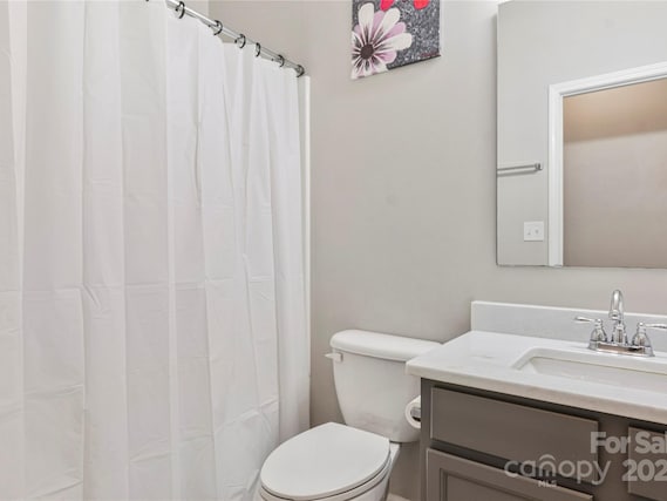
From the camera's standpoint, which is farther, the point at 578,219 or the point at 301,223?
the point at 301,223

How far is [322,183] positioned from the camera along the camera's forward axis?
1.85m

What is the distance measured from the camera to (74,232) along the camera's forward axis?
1.06 meters

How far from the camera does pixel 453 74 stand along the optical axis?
4.86 ft

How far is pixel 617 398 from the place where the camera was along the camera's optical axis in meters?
0.77

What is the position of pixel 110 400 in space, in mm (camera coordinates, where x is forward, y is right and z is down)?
(1122, -592, 399)

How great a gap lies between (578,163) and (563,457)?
33.6 inches

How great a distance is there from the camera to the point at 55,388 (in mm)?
1050

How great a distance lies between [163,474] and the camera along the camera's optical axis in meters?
1.25

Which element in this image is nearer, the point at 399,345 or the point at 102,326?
the point at 102,326

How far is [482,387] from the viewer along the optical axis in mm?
895

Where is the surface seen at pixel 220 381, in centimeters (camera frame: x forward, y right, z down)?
(144, -38, 45)

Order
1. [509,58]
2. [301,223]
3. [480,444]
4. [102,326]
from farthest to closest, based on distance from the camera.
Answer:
[301,223]
[509,58]
[102,326]
[480,444]

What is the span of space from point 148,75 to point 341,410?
1.32 metres

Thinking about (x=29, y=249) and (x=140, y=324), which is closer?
(x=29, y=249)

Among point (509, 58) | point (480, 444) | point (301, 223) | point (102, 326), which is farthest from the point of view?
point (301, 223)

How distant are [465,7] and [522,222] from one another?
77 cm

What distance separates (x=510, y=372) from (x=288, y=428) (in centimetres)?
112

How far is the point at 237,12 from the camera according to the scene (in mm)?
2136

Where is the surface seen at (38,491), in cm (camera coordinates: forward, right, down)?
(103, -72, 58)

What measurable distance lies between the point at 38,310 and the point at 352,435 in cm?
103

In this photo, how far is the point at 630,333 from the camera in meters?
1.17

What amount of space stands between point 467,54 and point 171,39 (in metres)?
0.98
